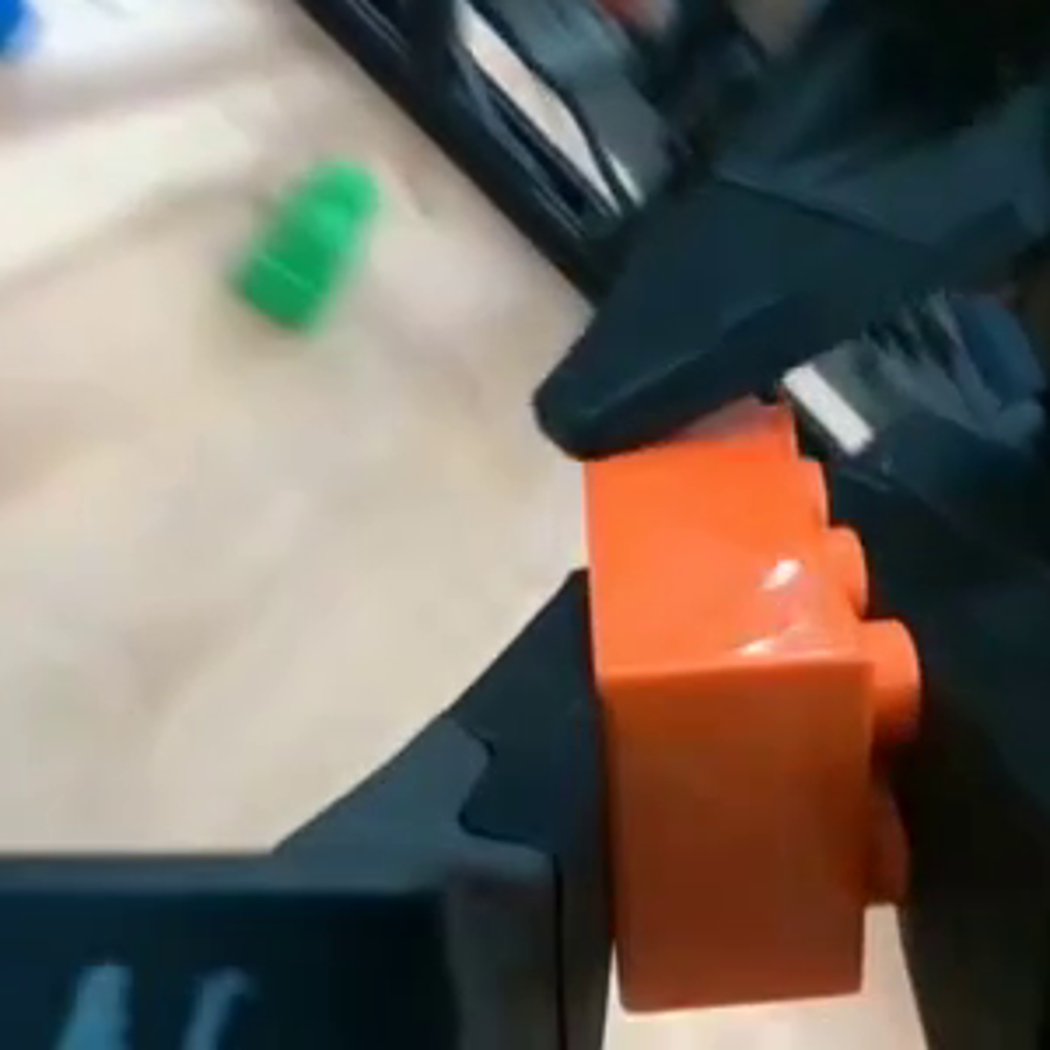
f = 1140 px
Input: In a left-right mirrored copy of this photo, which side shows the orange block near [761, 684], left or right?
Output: Left
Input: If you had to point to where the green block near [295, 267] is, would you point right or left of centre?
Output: Left
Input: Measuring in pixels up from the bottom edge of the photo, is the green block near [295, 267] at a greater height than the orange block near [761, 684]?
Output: Yes
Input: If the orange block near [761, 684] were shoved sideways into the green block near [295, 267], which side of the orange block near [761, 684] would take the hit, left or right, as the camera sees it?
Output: Left
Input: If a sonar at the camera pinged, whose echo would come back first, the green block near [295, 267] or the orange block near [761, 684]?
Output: The orange block
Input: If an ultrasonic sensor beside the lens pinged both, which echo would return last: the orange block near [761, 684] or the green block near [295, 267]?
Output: The green block
